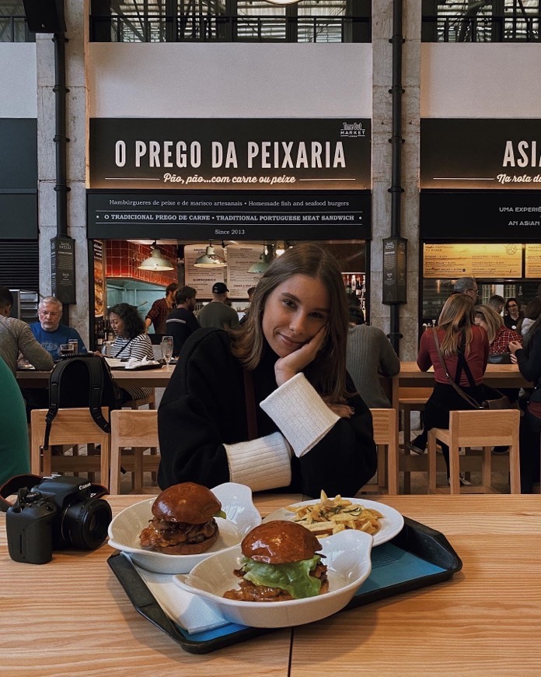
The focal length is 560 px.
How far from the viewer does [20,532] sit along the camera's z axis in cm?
114

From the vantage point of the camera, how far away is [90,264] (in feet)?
24.0

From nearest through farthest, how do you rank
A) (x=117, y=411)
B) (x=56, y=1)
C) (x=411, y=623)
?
1. (x=411, y=623)
2. (x=117, y=411)
3. (x=56, y=1)

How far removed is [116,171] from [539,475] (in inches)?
238

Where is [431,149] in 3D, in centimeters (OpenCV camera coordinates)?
(209, -246, 734)

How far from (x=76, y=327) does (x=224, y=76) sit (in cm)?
381

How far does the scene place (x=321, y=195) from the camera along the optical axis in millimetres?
7398

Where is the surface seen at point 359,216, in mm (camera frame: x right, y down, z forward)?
(1167, -1595, 7383)

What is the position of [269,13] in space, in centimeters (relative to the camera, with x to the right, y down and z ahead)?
(-2, -442, 768)

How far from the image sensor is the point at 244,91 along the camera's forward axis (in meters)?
7.37

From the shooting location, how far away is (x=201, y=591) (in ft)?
2.69

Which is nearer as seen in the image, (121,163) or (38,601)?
(38,601)

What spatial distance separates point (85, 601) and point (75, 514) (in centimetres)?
23

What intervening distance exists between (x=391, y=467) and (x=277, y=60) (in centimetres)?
664

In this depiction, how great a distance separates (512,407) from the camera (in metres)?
4.91

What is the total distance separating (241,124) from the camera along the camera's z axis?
291 inches

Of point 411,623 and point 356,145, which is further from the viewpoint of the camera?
point 356,145

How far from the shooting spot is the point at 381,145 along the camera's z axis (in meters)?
7.27

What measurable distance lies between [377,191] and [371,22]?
2235mm

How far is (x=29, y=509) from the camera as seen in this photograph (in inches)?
45.1

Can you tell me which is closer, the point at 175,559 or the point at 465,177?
the point at 175,559

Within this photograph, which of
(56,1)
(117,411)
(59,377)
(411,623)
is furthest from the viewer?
(56,1)

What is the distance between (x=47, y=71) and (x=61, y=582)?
25.1 feet
